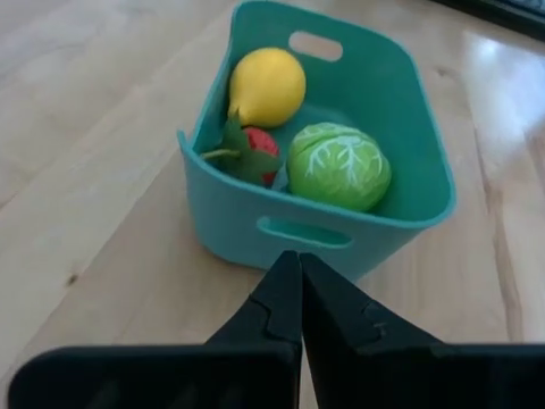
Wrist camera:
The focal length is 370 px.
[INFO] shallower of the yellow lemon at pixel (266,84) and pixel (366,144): pixel (366,144)
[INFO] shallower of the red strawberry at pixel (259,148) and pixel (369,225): pixel (369,225)
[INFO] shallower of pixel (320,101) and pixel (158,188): pixel (158,188)
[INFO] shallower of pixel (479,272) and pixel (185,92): pixel (479,272)
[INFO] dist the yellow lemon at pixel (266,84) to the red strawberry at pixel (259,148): 4.7 cm
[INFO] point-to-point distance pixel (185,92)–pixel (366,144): 13.0 cm
